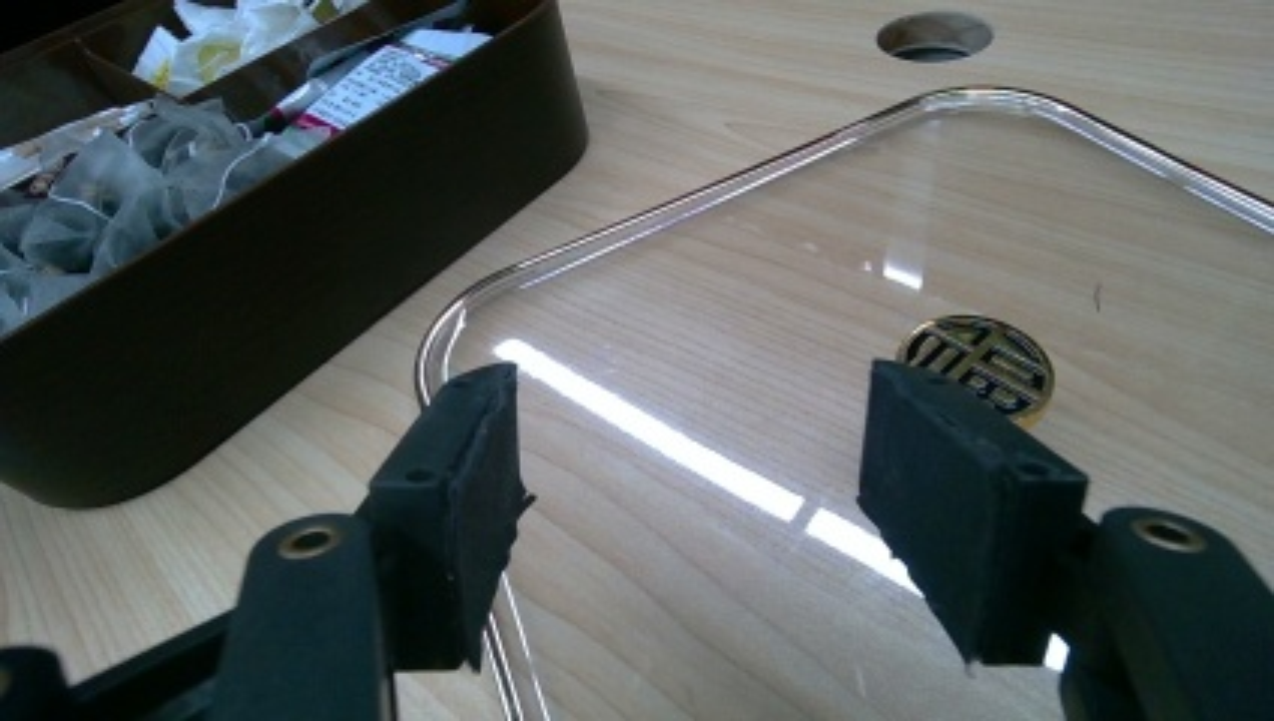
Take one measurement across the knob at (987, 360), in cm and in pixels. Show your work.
True span ≈ 3.1 cm
Endpoints: (921, 325), (1051, 394)
Apparent span = √((1051 - 921)² + (394 - 325)²) = 147 px
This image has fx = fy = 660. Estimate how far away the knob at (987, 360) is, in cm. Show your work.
Distance from the camera = focal length × true span / apparent span = 660 × 3.1 / 147 = 13.9 cm
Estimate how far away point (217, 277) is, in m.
0.187
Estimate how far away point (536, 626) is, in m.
0.155
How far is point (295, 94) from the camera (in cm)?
25.2
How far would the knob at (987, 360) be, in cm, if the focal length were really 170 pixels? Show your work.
Distance from the camera = focal length × true span / apparent span = 170 × 3.1 / 147 = 3.6 cm
